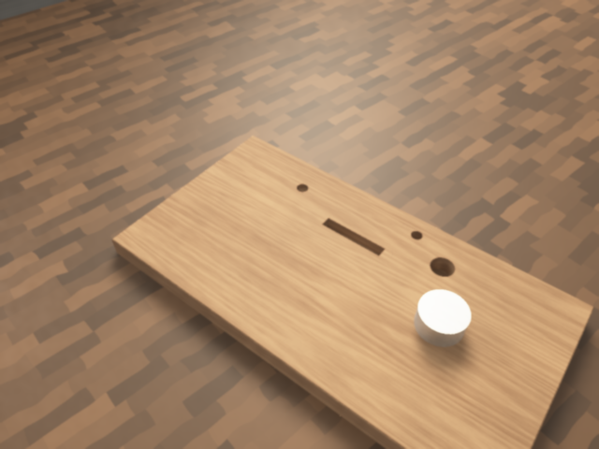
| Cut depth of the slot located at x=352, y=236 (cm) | 0.6 cm |
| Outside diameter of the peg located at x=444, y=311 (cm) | 2.2 cm |
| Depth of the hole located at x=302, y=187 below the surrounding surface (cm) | 0.3 cm |
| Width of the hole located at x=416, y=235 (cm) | 0.6 cm |
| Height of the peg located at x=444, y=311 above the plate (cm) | 1.1 cm |
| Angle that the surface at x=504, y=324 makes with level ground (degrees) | 0° |
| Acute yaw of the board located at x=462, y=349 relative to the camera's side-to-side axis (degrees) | 37° |
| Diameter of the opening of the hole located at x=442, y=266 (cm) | 1.2 cm |
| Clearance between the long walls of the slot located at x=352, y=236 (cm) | 0.6 cm |
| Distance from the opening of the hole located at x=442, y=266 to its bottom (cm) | 1.0 cm |
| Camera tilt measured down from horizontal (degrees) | 47° |
